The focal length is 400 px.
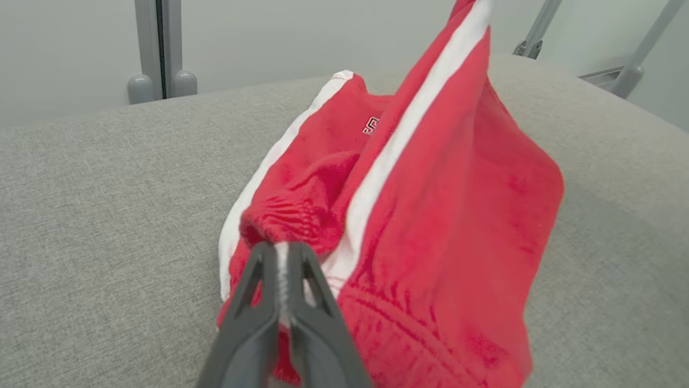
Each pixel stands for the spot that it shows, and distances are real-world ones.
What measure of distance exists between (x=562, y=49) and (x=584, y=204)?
116.9cm

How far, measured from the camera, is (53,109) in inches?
21.16

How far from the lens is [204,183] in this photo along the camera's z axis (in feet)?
0.795

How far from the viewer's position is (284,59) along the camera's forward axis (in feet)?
2.437

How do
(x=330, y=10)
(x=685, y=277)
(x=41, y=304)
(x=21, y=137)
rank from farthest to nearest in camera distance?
(x=330, y=10)
(x=685, y=277)
(x=21, y=137)
(x=41, y=304)

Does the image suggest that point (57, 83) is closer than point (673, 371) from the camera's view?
No

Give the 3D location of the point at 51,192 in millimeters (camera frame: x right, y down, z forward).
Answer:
(-167, -2, 212)

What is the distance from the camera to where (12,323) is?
0.147 m

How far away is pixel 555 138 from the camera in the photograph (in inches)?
15.92

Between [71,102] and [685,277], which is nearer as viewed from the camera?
[685,277]

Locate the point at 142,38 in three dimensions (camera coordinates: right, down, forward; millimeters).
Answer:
(-292, -227, 568)

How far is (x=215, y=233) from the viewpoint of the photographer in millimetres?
211

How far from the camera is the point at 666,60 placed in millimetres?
1062

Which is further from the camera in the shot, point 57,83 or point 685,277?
point 57,83

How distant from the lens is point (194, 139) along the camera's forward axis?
0.933ft

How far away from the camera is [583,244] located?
28.0 centimetres

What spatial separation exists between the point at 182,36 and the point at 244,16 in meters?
0.105

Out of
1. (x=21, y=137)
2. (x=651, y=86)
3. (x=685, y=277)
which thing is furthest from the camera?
(x=651, y=86)

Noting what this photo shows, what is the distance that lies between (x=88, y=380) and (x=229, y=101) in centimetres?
25.9

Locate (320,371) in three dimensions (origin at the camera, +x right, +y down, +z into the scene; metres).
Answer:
(-0.004, 0.030, 0.066)

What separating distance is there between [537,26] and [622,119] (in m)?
0.757

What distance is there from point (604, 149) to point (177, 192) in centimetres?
39.3

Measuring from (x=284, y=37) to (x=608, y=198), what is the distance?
0.560 meters
